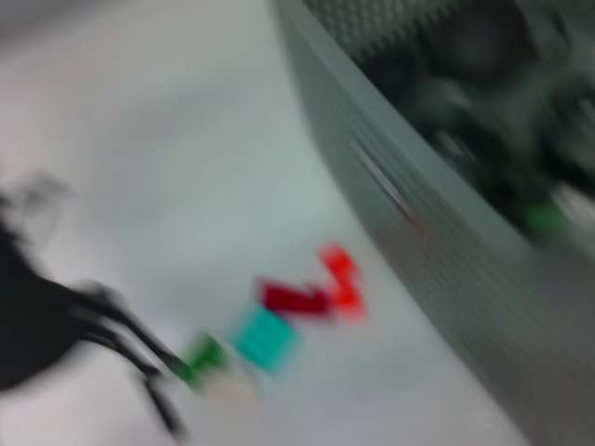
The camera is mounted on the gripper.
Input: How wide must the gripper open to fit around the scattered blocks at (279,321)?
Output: I'd say 4.2 cm.
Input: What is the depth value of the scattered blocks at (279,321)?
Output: That's 39.2 cm.
